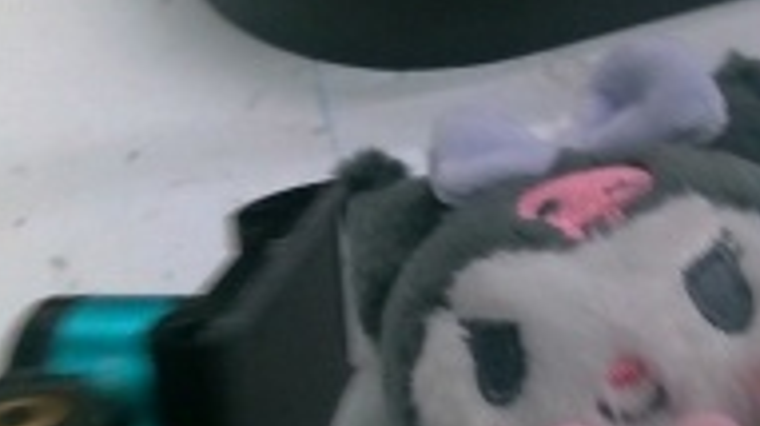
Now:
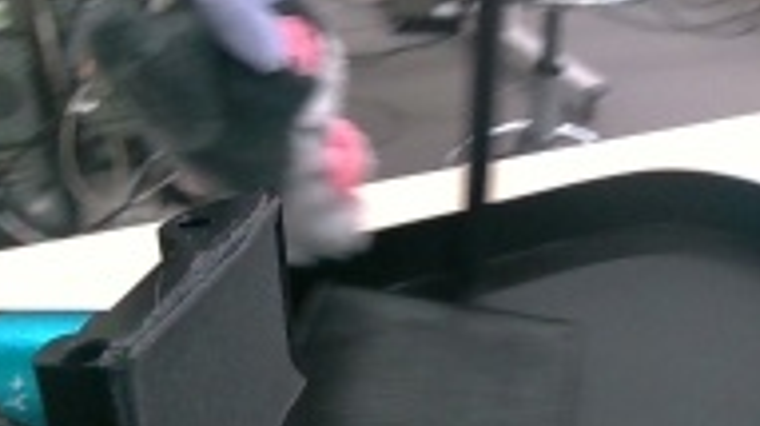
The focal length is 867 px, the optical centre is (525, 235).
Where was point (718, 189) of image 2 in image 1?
out of view
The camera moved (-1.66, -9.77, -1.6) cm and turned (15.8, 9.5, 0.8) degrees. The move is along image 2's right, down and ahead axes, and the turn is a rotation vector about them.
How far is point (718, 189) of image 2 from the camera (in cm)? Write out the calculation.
Match in image 1: out of view, so can't triangulate
Estimated depth ≈ 38.9 cm
